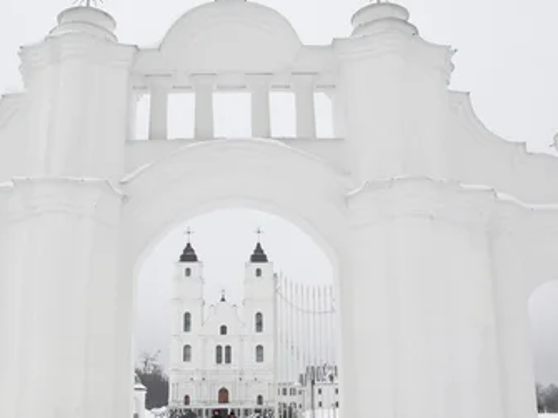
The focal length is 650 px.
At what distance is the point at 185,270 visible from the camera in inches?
2059

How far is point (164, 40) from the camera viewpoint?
11.5 m

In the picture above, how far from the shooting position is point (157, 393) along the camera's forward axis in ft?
243

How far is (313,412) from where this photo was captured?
440 inches

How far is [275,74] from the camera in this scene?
11612 mm

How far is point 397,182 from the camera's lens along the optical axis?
1003 cm

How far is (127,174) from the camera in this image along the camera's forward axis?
1092 cm

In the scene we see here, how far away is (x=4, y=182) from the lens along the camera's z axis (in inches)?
433
